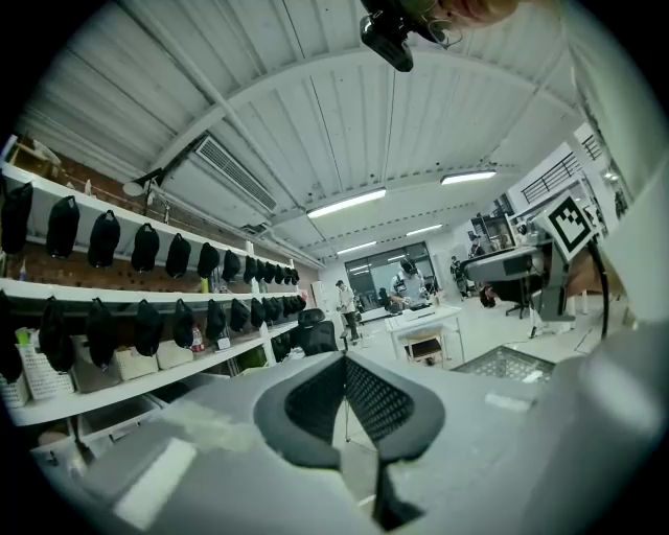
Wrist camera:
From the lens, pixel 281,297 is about 1.898 meters away.
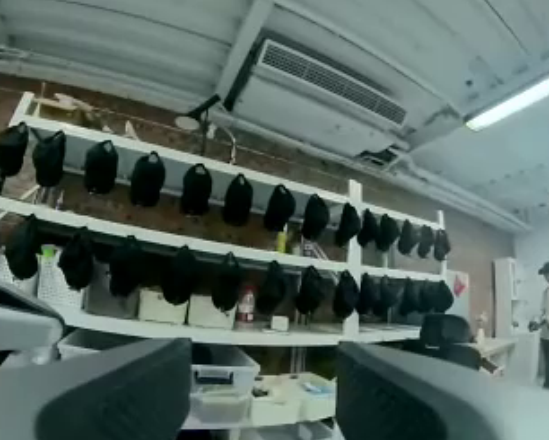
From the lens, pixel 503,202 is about 3.511 meters away.
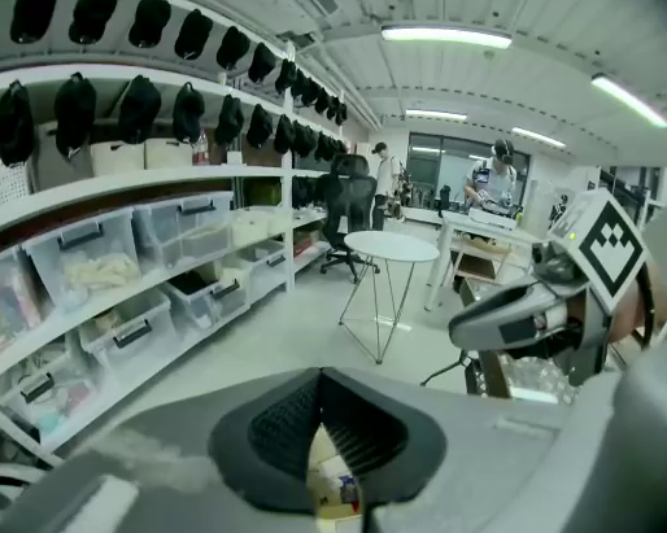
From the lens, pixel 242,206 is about 1.700 meters away.
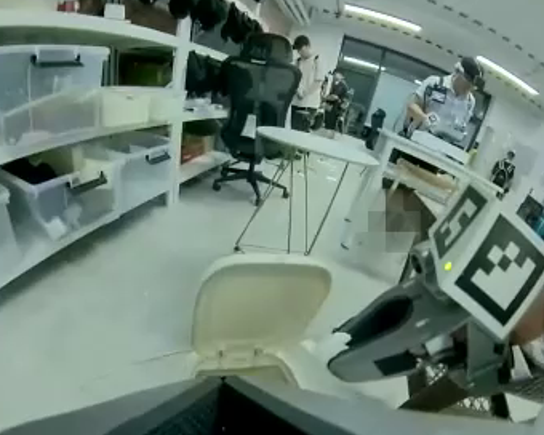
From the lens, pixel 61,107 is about 0.591 meters away.
